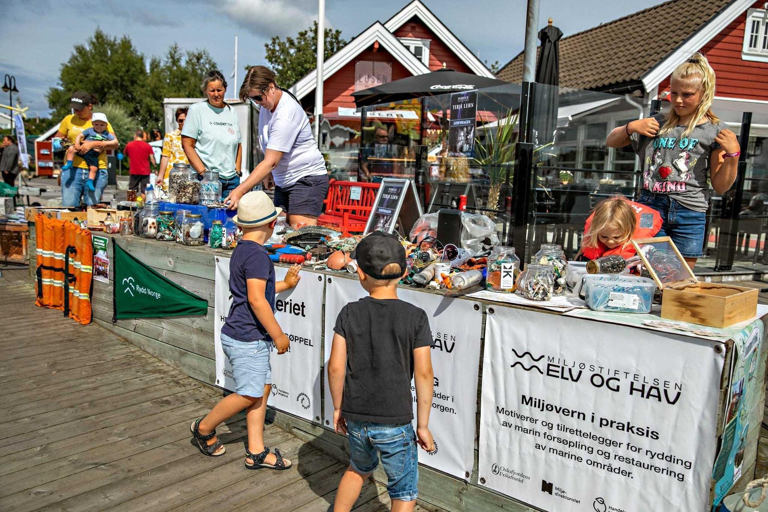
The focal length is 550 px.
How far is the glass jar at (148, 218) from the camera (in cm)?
519.1
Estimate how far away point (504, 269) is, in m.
2.980
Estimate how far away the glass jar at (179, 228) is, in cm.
486.3
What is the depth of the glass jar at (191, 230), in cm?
465.2
